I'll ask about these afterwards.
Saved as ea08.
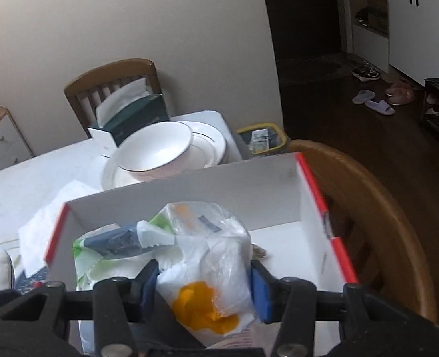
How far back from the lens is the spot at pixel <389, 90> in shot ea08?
1.992 m
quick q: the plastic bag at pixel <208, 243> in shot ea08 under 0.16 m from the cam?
yes
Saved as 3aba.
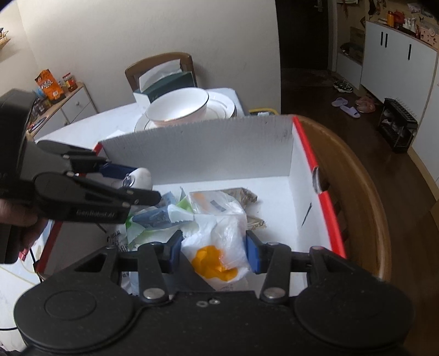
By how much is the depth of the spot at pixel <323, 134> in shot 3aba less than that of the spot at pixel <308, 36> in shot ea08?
2.339 m
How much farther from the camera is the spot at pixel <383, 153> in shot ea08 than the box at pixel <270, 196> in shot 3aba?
1.278 m
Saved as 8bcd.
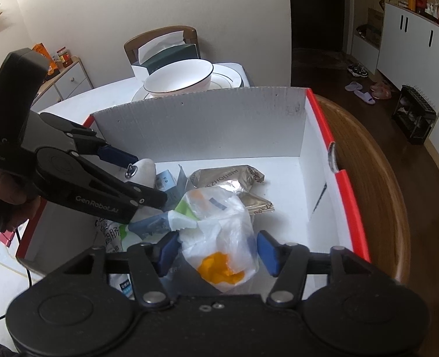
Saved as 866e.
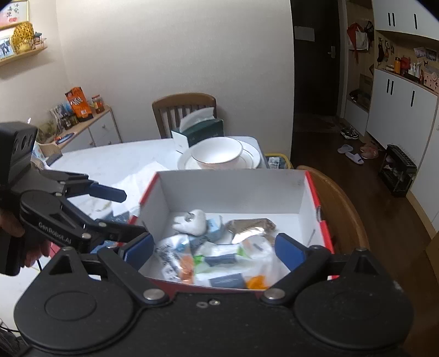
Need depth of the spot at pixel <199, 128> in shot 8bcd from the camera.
0.264 m
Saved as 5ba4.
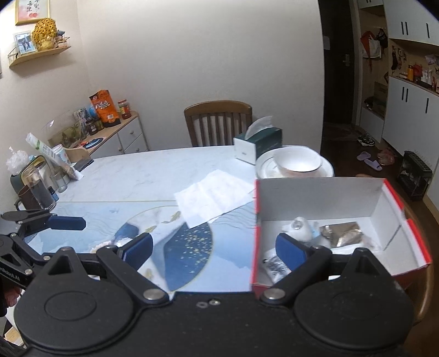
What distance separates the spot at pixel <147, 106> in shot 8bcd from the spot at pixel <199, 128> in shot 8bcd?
0.071 m
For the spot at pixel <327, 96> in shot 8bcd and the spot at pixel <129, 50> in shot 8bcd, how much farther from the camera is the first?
0.645 m
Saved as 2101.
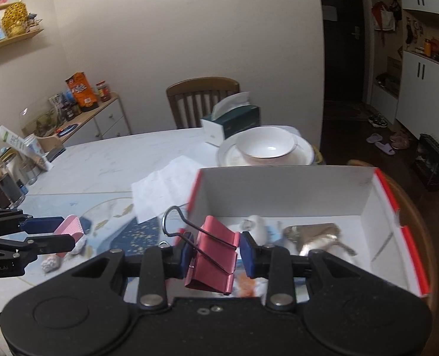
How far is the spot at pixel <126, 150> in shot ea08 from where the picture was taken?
0.433 m
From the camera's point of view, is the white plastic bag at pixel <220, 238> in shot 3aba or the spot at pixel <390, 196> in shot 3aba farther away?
the spot at pixel <390, 196> in shot 3aba
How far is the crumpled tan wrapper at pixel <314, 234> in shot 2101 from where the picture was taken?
0.282 m
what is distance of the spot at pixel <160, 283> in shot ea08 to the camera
0.118 m
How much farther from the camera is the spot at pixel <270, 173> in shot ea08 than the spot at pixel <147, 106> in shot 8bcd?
0.077 m
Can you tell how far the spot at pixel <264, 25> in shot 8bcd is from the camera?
0.941 m
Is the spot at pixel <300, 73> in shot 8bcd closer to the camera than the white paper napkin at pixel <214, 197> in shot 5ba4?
no
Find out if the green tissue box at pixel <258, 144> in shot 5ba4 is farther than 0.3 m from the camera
yes
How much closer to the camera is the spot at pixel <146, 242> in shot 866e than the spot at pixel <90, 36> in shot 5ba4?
0.845 m
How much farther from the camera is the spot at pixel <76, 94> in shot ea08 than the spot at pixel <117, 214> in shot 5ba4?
0.669 m
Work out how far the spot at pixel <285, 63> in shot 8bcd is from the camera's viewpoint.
1.116 m
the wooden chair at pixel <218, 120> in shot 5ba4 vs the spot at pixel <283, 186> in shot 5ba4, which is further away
the wooden chair at pixel <218, 120> in shot 5ba4
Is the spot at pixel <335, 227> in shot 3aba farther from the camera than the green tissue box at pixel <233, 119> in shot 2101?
no
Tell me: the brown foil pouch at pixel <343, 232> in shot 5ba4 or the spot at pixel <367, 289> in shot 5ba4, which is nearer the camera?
the spot at pixel <367, 289> in shot 5ba4
